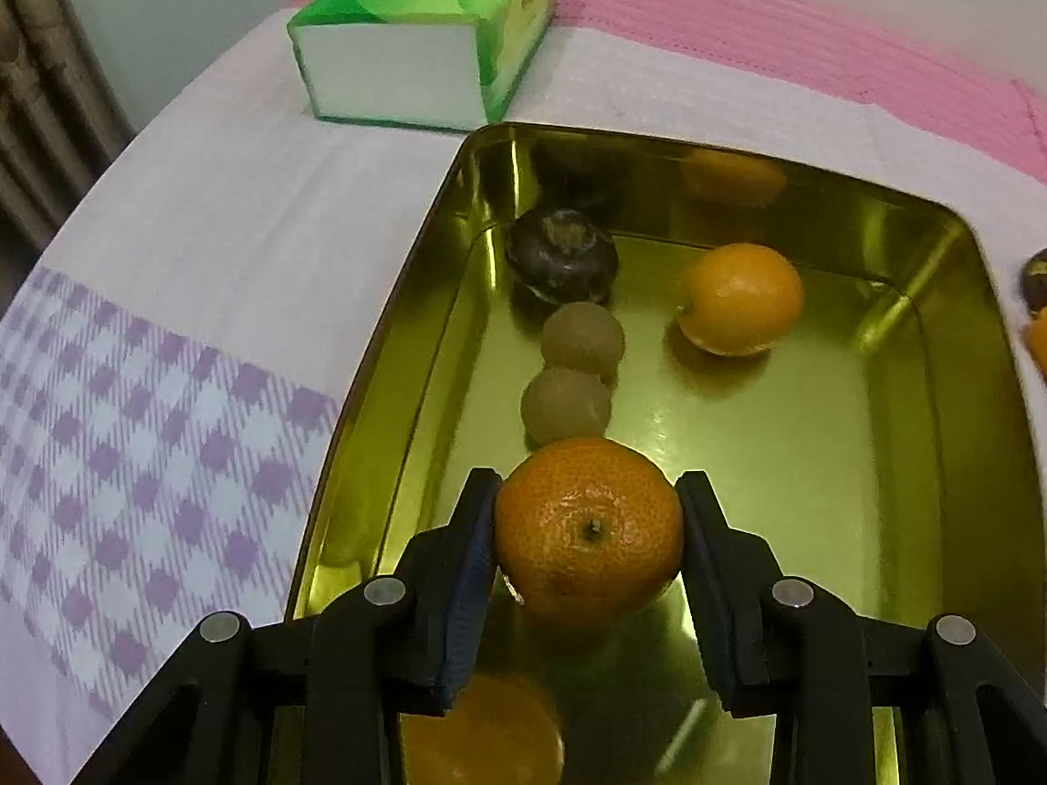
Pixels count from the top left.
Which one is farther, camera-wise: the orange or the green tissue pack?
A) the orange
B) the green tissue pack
B
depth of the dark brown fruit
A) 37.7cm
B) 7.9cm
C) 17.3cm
C
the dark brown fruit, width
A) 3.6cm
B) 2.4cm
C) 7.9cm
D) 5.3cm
A
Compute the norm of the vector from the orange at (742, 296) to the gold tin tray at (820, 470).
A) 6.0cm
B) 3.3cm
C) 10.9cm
A
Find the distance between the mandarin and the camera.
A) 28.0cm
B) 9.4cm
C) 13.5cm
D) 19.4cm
B
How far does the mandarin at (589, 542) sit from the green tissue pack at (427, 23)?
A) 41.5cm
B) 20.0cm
B
